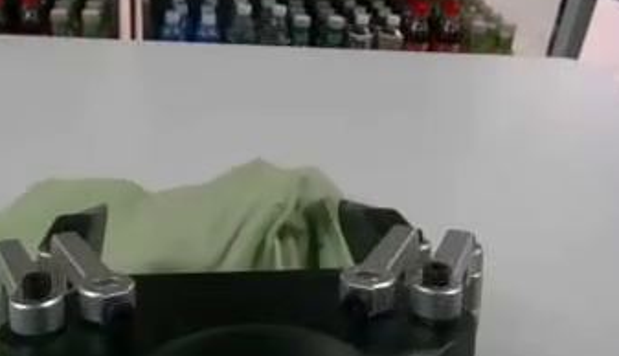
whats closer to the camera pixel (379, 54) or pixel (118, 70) pixel (118, 70)
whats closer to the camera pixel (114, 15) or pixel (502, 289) pixel (502, 289)
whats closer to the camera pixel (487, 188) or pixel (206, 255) pixel (206, 255)
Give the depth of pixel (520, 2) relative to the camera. 163.4 centimeters
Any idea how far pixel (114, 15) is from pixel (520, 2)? 104.7 centimeters
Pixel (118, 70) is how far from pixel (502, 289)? 32.6 centimeters
